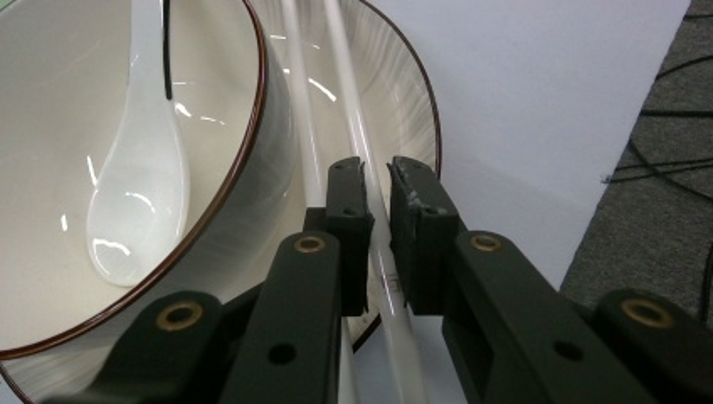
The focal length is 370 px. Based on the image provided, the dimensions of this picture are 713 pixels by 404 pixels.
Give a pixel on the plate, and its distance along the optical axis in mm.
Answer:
[404,93], 133 mm

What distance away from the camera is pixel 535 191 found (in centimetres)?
13.4

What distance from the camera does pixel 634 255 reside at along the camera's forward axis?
2.430 ft

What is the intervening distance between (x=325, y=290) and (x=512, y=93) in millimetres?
126

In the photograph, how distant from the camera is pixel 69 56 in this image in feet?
0.41

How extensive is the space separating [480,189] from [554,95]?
50mm

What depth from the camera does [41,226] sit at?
126 mm

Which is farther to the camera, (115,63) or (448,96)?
(448,96)

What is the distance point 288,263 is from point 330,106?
0.10 meters

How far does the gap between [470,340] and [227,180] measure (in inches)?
2.26

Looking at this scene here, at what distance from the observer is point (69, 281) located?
124 millimetres

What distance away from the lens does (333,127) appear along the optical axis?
5.83 inches

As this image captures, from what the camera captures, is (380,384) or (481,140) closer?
(380,384)

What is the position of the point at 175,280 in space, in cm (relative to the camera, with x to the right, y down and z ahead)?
(-3.9, 1.7, 7.8)

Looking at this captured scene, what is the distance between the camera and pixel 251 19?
0.09 metres

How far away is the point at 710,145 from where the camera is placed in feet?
2.58

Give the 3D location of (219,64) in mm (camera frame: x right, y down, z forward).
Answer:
(-49, -50, 132)

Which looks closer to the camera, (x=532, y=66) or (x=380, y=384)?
(x=380, y=384)
